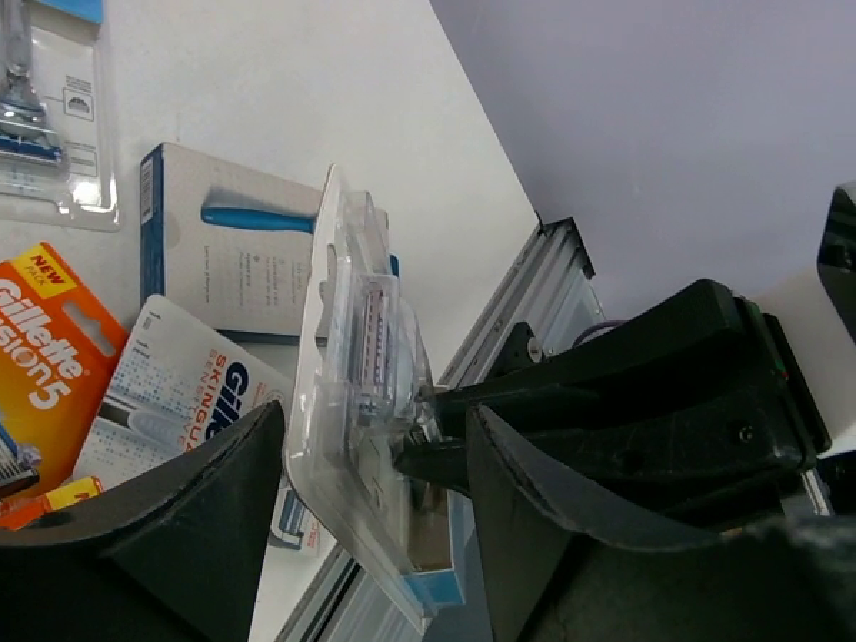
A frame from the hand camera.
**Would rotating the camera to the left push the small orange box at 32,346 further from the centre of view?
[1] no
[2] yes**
1

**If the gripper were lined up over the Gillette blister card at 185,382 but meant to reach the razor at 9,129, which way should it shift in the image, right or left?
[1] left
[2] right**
1

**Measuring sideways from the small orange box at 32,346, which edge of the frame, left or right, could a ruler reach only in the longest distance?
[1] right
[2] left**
1

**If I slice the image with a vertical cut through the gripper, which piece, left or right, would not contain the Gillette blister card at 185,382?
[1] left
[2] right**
2

